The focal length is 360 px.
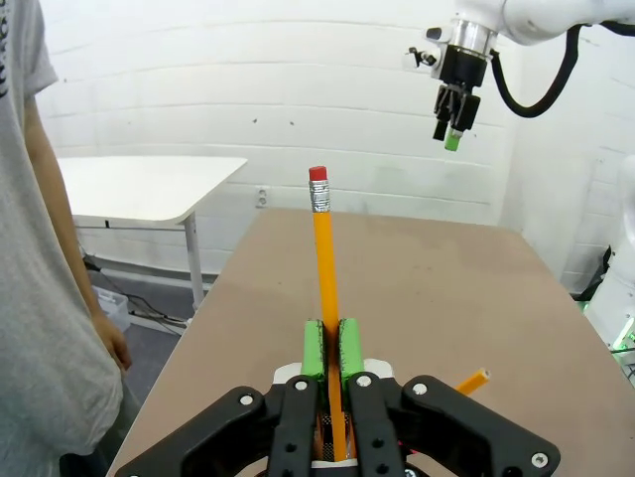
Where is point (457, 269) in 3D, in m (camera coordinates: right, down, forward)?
(0.240, 0.045, 0.580)

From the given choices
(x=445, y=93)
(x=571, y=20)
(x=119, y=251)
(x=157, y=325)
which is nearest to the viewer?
(x=571, y=20)

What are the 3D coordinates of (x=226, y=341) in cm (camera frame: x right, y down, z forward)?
(-10.6, 11.6, 40.4)

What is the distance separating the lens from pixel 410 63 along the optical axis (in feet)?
1.721

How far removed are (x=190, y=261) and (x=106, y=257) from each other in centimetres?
147.3

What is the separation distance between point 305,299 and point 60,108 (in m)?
2.050

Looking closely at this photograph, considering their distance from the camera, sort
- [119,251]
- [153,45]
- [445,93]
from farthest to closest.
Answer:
[119,251]
[153,45]
[445,93]

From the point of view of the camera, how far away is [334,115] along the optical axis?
1.565m

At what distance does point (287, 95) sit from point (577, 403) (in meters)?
1.565

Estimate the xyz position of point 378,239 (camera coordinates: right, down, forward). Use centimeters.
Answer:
(11.6, -0.6, 67.0)

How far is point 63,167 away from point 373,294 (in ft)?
4.203

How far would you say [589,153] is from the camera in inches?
57.01

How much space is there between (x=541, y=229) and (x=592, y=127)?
622mm

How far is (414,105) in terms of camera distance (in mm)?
1502

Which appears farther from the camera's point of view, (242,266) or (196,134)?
(196,134)

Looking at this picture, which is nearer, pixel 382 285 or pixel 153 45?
pixel 382 285

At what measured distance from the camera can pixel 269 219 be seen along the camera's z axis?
2.388 ft

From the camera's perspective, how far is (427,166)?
1617 mm

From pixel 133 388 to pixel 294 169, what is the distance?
4.130 feet

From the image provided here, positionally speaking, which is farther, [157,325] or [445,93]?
[157,325]

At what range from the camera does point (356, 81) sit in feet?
4.868

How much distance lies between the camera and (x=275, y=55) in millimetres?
1461

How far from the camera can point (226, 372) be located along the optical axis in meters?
0.363
